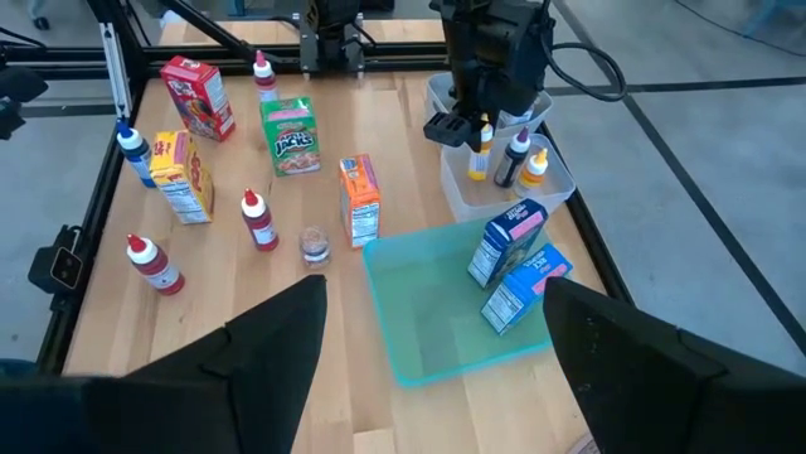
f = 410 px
With 800 mm more along my pointing direction, would I still be short of the orange carton near column 357, row 175? Answer: No
For alignment with the green tray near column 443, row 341, how much vertical motion in the tool frame does the gripper need (millimetres)? Answer: down by 275
Looking down from my wrist, is the orange carton near column 357, row 175 off to my left? Answer: Yes
How far should you strafe to line up with the green tray (millimetres)? Answer: right by 45
